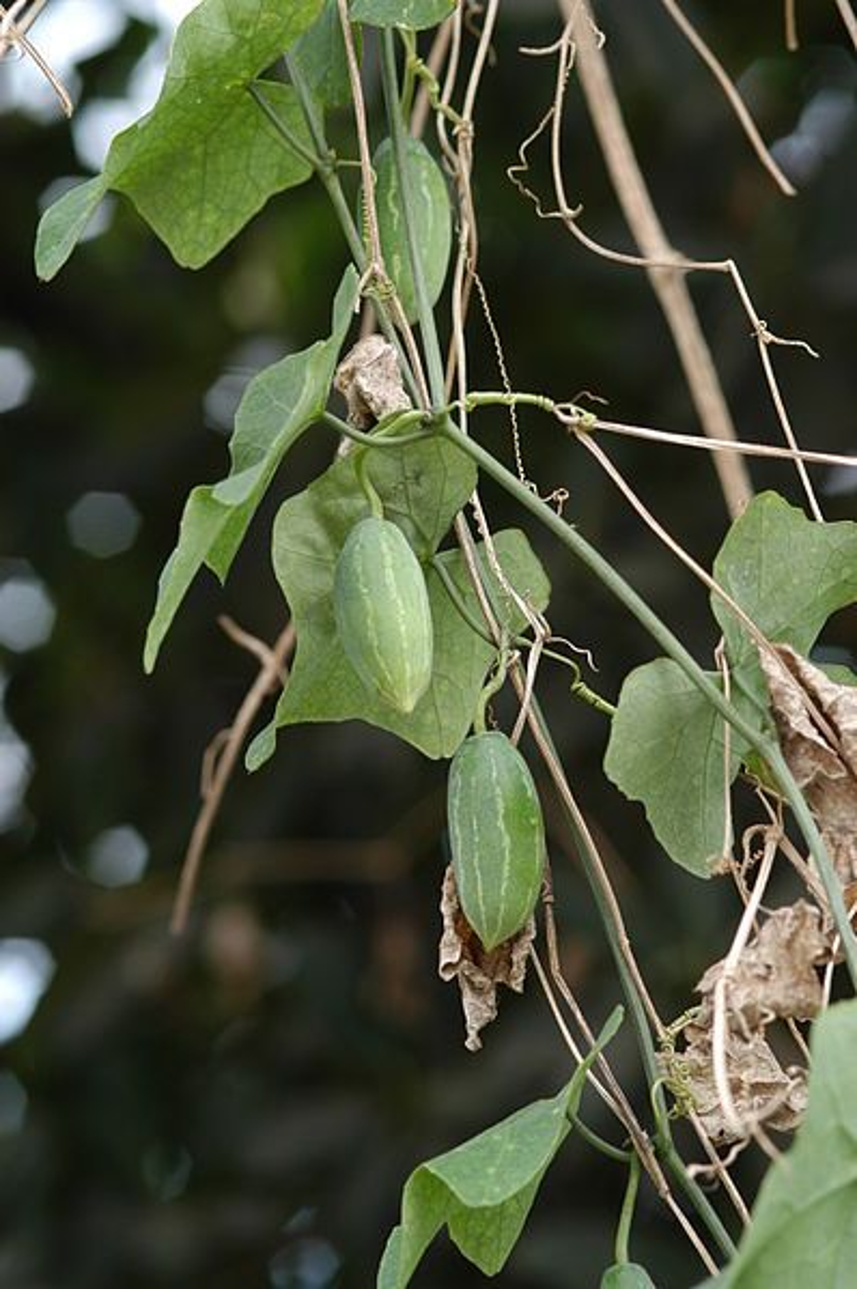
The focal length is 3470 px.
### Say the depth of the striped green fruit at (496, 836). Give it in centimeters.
roughly 78.3 cm

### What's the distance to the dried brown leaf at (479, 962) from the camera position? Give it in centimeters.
roughly 80.4 cm

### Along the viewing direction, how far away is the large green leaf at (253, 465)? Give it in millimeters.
roughly 770 mm

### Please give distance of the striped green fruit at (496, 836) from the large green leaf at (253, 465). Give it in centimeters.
roughly 10.0 cm

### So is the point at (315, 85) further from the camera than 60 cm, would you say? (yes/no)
yes

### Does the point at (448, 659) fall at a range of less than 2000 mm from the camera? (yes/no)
yes

